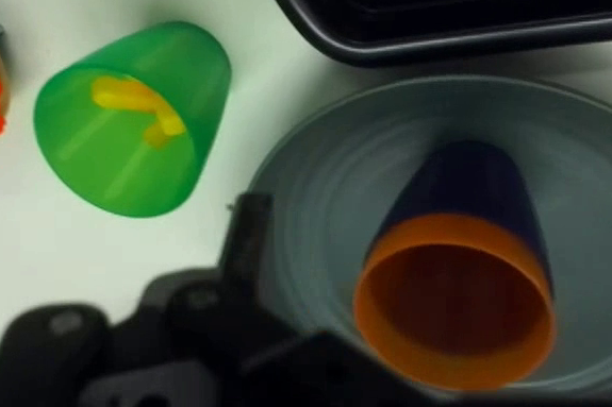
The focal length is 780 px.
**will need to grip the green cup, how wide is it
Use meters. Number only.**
0.074

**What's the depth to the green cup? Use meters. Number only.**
0.385

